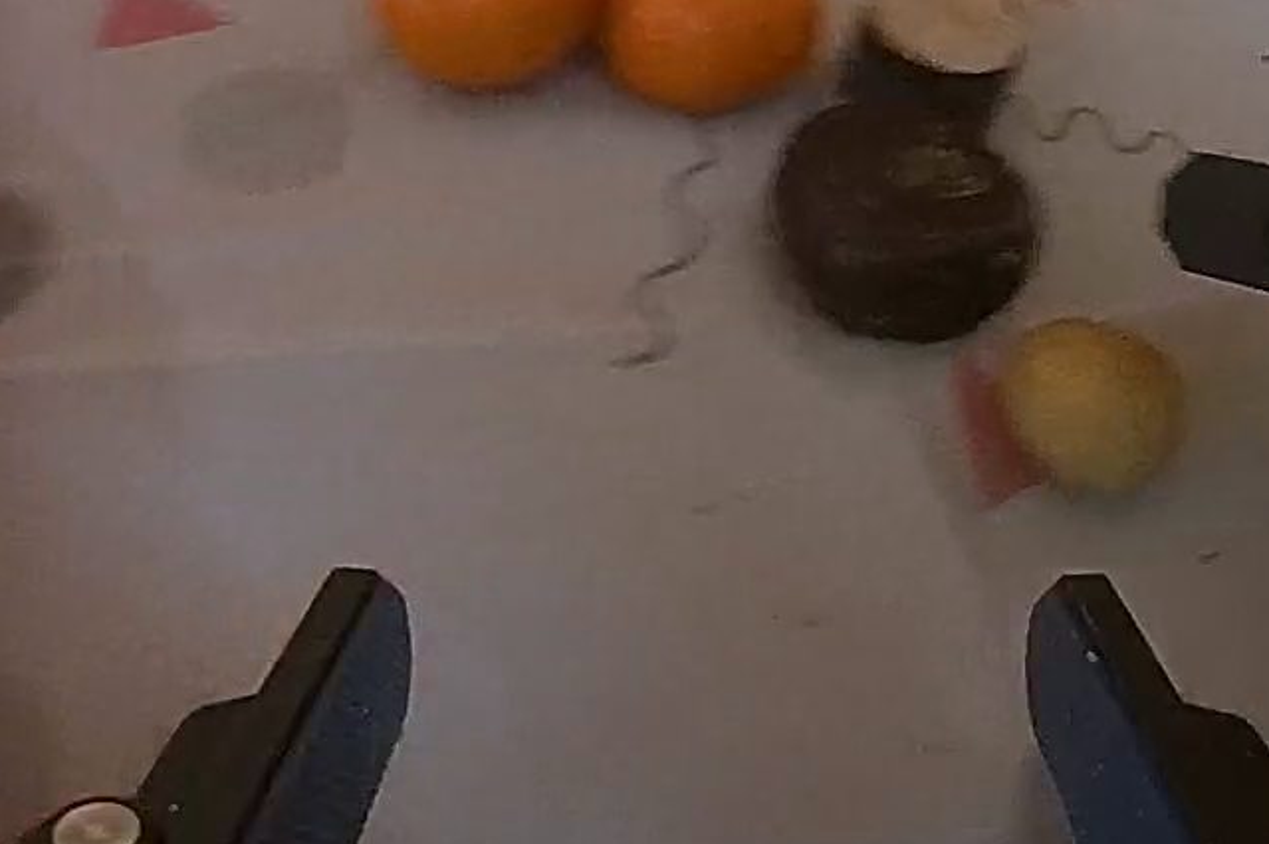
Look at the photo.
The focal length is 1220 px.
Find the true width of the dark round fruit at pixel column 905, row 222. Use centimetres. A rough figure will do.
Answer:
4 centimetres
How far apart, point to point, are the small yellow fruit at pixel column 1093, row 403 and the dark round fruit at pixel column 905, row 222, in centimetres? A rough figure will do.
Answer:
4 centimetres
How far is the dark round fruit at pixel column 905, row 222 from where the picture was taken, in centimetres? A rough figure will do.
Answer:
18 centimetres
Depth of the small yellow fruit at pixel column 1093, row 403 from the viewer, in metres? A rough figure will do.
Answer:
0.17 metres
